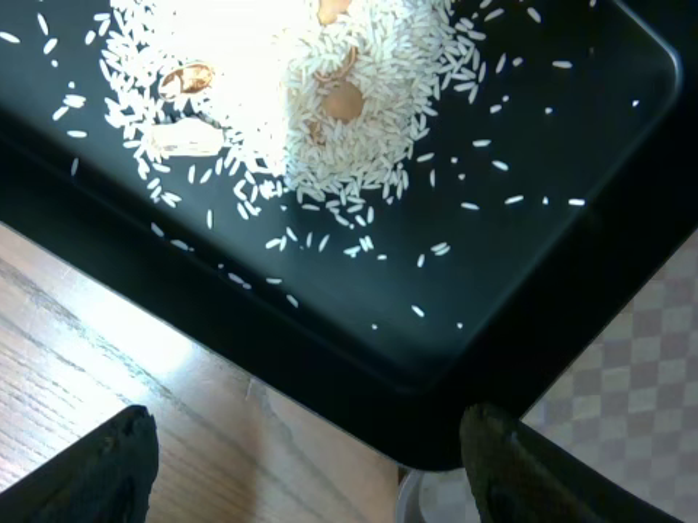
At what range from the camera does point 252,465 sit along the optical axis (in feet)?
0.711

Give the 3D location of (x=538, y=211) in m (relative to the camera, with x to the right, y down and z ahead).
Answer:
(0.074, -0.020, 0.194)

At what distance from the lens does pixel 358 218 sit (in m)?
0.186

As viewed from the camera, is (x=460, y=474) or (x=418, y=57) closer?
(x=418, y=57)

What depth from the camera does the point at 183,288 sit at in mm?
167

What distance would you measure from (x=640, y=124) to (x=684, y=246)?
0.182 feet

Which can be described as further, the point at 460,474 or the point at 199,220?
the point at 460,474

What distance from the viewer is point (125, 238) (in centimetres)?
16.9

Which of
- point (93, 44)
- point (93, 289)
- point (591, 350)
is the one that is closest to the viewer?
point (93, 44)

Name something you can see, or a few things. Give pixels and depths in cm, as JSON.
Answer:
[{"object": "black tray", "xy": [535, 249], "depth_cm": 19.9}]

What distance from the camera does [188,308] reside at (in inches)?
6.26

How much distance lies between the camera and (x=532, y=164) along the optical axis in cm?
18.9

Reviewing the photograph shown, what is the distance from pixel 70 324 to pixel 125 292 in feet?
0.217

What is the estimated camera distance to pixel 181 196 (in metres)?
0.176

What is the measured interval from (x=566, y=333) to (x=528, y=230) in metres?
0.044

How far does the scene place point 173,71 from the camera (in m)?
0.162

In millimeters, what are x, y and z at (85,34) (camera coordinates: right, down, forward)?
(-93, -80, 157)

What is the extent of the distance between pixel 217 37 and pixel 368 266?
102mm
